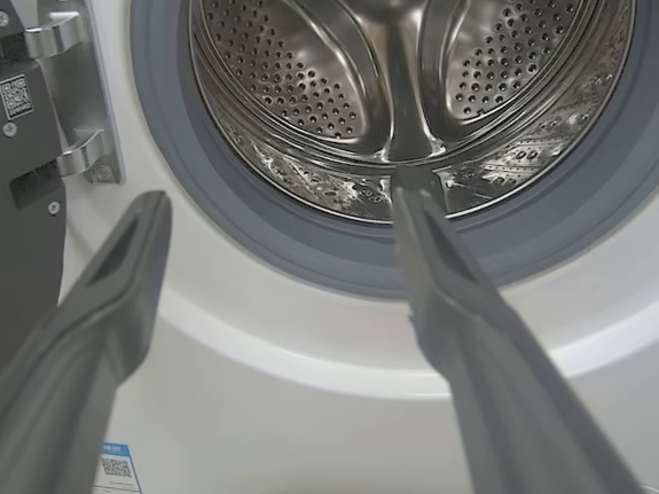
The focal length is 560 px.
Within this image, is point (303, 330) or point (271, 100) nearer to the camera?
point (303, 330)

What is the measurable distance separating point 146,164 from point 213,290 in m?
0.112

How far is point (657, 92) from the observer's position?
0.332 metres

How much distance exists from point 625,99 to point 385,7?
0.375 metres

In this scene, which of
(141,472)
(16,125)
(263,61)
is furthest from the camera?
(263,61)

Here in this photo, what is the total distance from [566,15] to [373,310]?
481 millimetres

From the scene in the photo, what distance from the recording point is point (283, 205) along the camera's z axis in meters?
0.449

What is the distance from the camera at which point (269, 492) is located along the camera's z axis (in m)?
0.549

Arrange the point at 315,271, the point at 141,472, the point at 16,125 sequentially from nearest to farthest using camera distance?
the point at 16,125
the point at 315,271
the point at 141,472

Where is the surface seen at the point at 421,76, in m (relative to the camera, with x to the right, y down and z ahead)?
(0.116, -0.217, 0.712)

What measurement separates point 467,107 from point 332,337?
0.419 meters

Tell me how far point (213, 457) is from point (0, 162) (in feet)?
1.108

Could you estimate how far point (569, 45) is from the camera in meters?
0.691

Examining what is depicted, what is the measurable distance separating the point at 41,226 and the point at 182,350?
16.0cm

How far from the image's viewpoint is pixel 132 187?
1.261ft

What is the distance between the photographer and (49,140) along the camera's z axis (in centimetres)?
31.1

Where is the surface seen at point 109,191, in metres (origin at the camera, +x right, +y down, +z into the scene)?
(-0.155, -0.038, 0.387)

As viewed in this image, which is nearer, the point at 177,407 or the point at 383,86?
the point at 177,407

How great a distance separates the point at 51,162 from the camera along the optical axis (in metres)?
0.316

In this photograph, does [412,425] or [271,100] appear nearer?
[412,425]

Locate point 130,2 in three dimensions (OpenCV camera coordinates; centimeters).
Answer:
(-11.8, -14.3, 31.3)

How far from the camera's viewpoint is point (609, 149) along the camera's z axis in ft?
1.227

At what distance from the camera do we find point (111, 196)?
0.388 m
